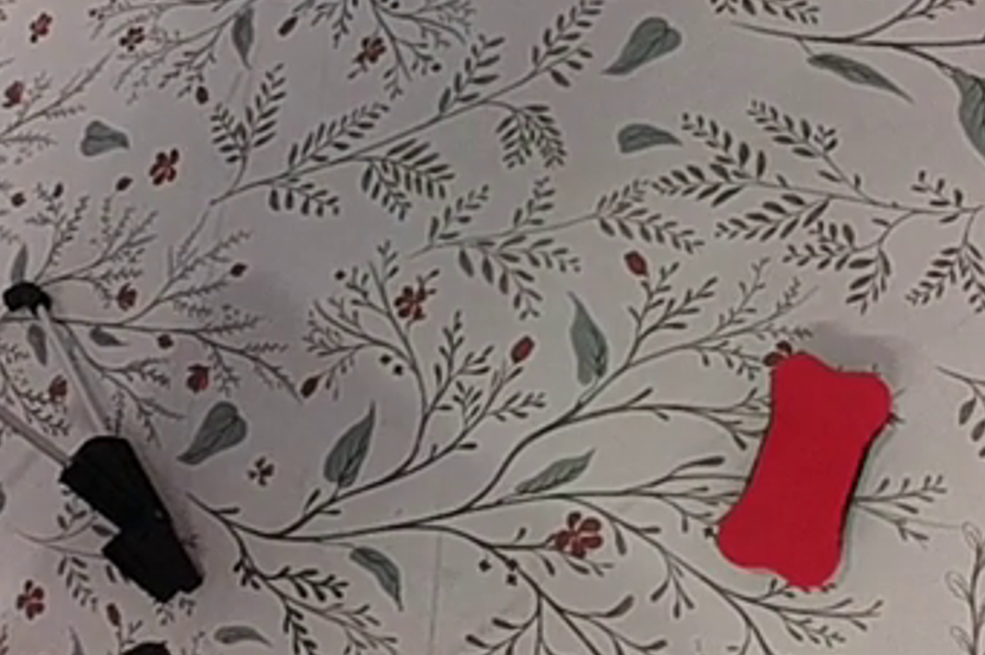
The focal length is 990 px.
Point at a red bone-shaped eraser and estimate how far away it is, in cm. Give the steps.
Pixel: (787, 520)
Endpoints: (771, 568), (837, 374)
Size in pixels = sqrt((837 - 771)**2 + (568 - 374)**2) = 205 px
Physical size ~ 6.3 cm
Distance from the camera = focal length * physical size / size in pixels = 990 * 6.3 / 205 = 30.4 cm
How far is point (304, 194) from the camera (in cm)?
38.6
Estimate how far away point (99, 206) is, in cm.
40.9
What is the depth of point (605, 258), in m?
0.349
